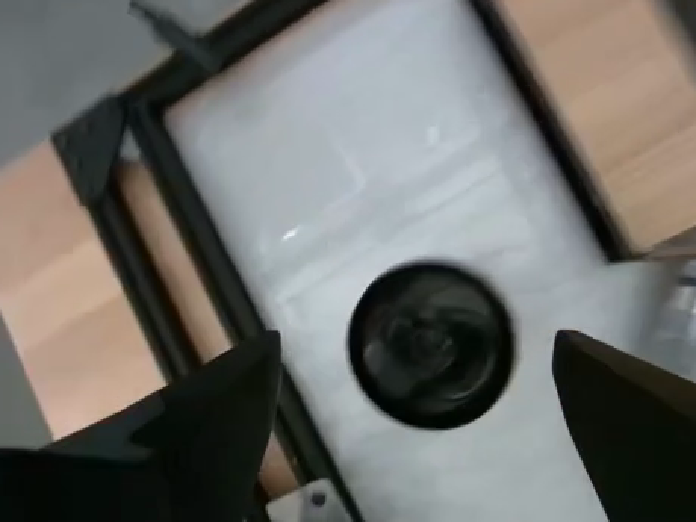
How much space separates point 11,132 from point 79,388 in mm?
1355

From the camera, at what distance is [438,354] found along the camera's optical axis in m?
0.15

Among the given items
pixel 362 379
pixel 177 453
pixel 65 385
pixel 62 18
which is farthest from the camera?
pixel 62 18

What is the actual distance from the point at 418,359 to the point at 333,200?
0.19 m

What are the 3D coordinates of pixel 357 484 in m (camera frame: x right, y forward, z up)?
(0.007, 0.317, -0.146)

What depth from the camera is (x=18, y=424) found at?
136.1 cm

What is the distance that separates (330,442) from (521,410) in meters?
0.12

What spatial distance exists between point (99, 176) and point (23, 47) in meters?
1.39

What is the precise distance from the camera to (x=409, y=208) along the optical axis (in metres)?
0.31

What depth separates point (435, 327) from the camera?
0.15 meters

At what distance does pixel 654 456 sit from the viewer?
0.233 ft

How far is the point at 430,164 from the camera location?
1.017 feet

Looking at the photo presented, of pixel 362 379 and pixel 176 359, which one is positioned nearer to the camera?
pixel 362 379

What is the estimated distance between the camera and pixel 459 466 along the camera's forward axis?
30.1cm

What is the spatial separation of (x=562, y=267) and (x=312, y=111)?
0.19 meters

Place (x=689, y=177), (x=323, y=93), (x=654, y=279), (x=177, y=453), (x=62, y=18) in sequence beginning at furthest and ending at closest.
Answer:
(x=62, y=18), (x=323, y=93), (x=654, y=279), (x=689, y=177), (x=177, y=453)

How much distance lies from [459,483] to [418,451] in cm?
3.1

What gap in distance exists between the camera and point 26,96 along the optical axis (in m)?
1.39

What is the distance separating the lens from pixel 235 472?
3.17 inches

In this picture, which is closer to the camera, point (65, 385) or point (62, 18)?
point (65, 385)

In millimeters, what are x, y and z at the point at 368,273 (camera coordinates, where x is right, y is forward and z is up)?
(14, 318, -8)

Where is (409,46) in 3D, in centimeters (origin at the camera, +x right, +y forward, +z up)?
(4.0, 31.4, 13.9)

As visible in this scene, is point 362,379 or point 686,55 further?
point 686,55
